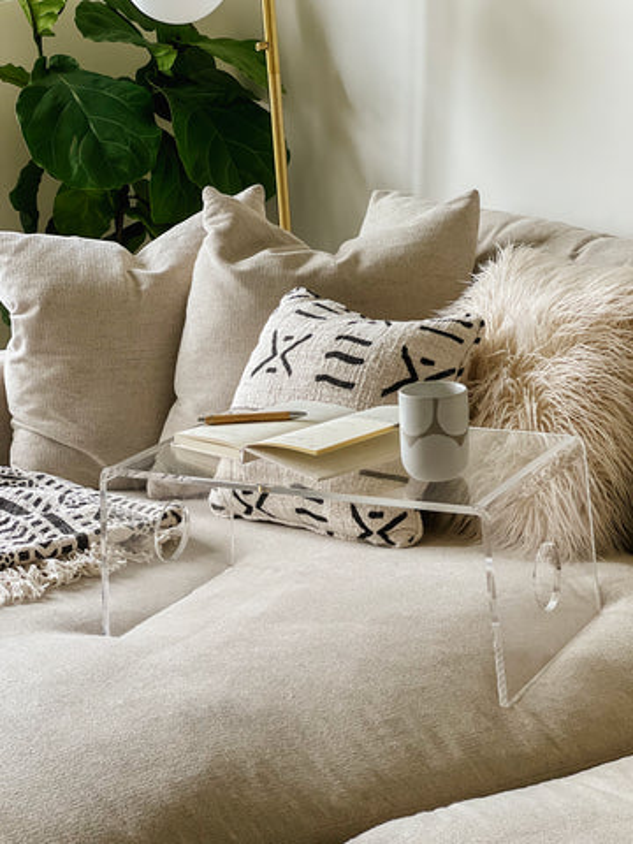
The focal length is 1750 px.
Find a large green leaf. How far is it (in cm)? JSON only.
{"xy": [88, 127], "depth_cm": 340.2}
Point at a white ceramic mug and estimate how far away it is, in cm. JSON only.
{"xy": [433, 429], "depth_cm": 199.3}
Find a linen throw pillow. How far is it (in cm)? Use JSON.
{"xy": [291, 262], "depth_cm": 252.9}
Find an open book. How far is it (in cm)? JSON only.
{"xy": [301, 440], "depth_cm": 202.5}
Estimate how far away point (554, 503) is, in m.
2.100
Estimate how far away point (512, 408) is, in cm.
222.1
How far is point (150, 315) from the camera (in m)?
2.633
